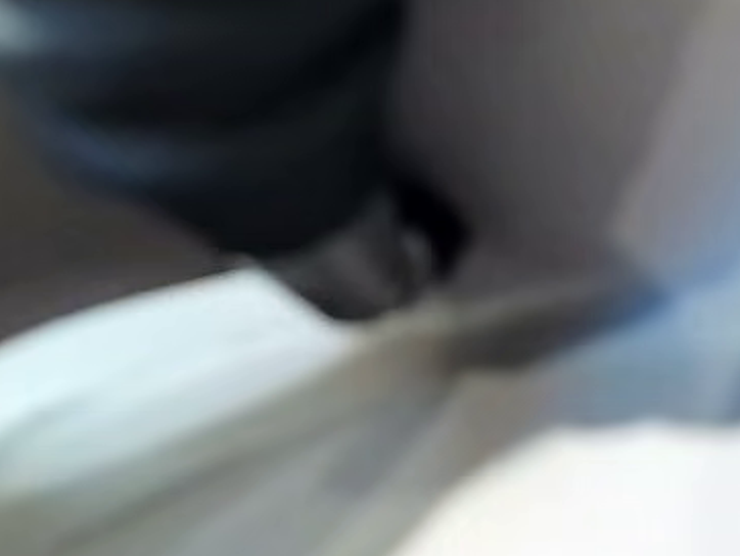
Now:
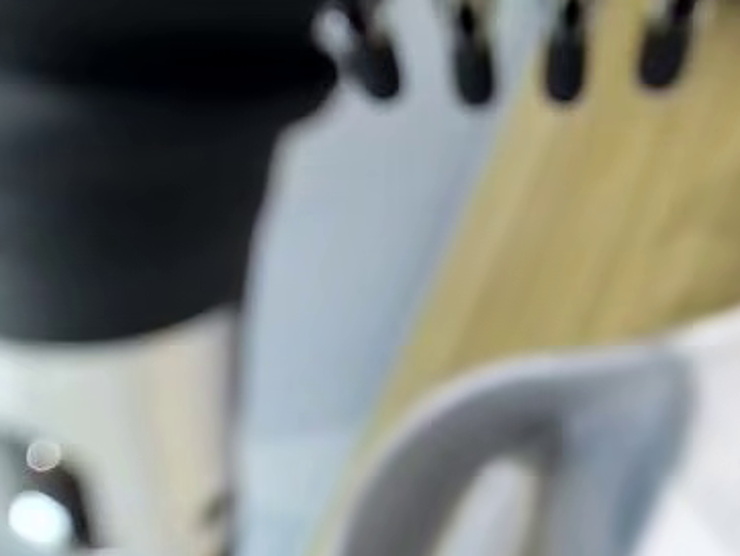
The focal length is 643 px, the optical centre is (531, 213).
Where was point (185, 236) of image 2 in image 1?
on the gripper
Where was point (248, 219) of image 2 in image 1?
on the gripper
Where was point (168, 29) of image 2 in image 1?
on the gripper
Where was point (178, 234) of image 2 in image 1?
on the gripper
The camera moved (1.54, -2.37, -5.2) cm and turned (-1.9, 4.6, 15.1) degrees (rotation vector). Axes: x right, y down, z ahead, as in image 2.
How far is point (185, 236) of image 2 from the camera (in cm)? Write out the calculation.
Same point in image 1: it moves with the camera, so can't triangulate
Depth ~ 6.9 cm
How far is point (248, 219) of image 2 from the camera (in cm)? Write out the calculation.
Same point in image 1: it moves with the camera, so can't triangulate
Depth ~ 7.3 cm
